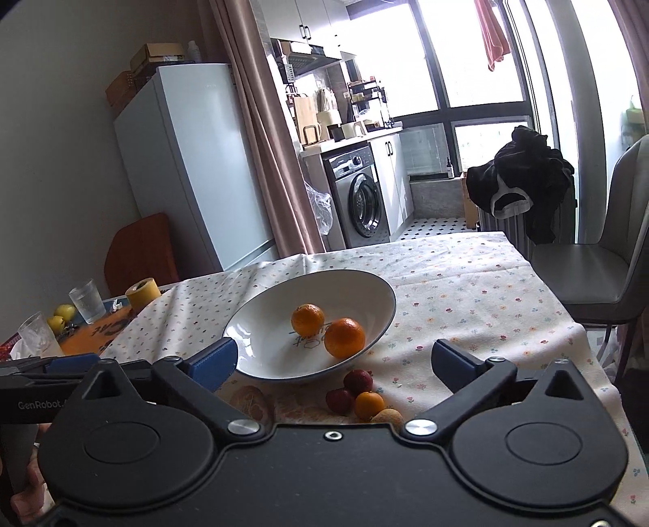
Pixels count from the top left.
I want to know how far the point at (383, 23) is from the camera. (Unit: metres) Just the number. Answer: 2.14
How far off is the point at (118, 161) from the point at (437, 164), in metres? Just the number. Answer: 2.59
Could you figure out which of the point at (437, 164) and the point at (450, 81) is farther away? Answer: point at (437, 164)
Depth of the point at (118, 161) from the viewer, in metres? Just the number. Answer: 1.15
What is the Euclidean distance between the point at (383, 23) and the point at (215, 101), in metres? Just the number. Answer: 2.19
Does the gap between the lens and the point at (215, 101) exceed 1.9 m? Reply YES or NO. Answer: NO.
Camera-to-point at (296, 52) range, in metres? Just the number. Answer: 1.55
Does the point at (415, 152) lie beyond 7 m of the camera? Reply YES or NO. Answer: NO.
